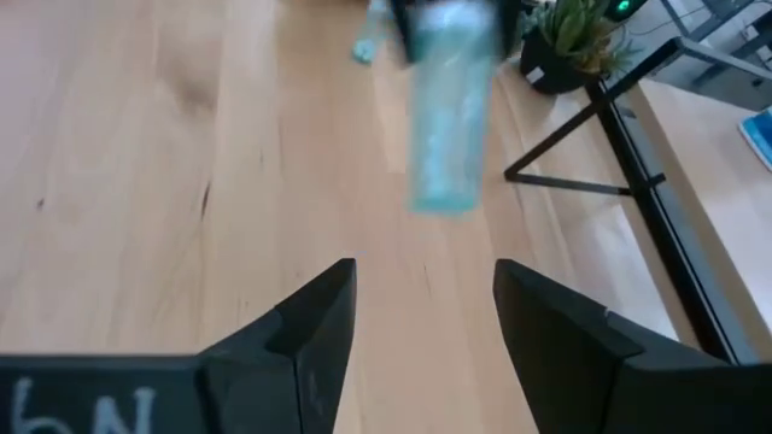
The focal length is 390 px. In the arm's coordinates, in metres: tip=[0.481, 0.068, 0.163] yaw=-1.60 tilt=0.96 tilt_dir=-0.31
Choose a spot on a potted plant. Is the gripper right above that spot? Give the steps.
Potted plant: pixel (572, 56)
Going straight down, the gripper lands at: (301, 374)
Error right in the image ≈ 0.253 m
Error up in the image ≈ 0.341 m
Image right, in the arm's axes = (cos(yaw), sin(yaw)) = (cos(-1.60), sin(-1.60)) = (-0.029, -1.000)
Image up, in the arm's axes = (-sin(yaw), cos(yaw)) = (1.000, -0.029)
Move = error right · image right + error up · image up = 0.253 · (-0.029, -1.000) + 0.341 · (1.000, -0.029) = (0.334, -0.263) m
New position = tip + move = (0.481, 0.068) + (0.334, -0.263) = (0.815, -0.195) m
Distance to move = √(0.334² + (-0.263)²) = 0.425 m
Lined up (within 0.02 m)? 0.425 ≥ 0.02, so no
